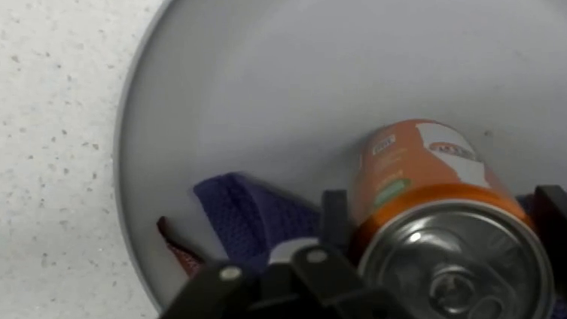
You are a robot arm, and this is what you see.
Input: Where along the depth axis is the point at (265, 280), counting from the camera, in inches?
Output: about 4.8 inches
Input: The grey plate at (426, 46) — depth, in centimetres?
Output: about 23.3 centimetres
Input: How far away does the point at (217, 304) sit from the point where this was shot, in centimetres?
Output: about 10.7 centimetres
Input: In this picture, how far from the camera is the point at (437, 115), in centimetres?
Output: about 24.0 centimetres
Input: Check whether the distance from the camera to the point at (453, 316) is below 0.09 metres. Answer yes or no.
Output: no
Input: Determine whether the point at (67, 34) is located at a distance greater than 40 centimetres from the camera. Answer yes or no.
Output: no
